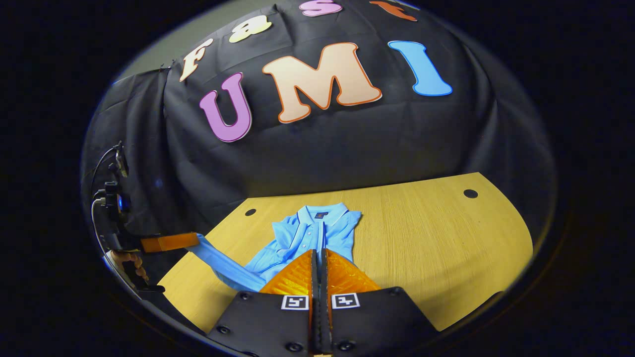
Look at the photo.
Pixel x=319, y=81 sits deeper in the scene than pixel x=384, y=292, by 36cm.
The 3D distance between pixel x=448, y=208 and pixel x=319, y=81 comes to 58cm.
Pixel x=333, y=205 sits 51cm from the camera.
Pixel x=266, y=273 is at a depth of 29cm.
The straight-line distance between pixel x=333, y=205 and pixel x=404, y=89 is 50cm.
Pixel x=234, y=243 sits 42cm from the camera.
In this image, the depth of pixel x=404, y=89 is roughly 37cm.
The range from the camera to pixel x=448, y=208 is 32cm.
